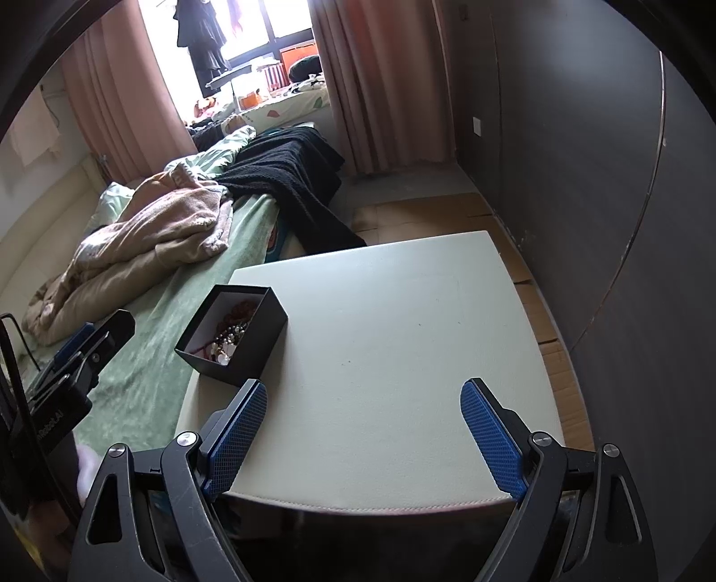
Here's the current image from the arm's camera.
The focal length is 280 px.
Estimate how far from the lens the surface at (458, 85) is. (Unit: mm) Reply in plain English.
In camera coordinates, the surface at (458, 85) has a depth of 1034mm.
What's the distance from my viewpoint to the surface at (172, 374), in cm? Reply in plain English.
The camera sees the surface at (172, 374) at a depth of 33.7cm.
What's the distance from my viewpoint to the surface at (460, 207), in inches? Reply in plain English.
From the viewpoint of this photo, the surface at (460, 207) is 47.3in away.
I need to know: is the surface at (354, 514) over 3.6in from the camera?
yep
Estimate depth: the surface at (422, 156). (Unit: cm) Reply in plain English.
The depth of the surface at (422, 156) is 148.4cm.
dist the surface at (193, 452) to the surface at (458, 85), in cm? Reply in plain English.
Measured point to point, the surface at (193, 452) and the surface at (458, 85) are 165.5cm apart.
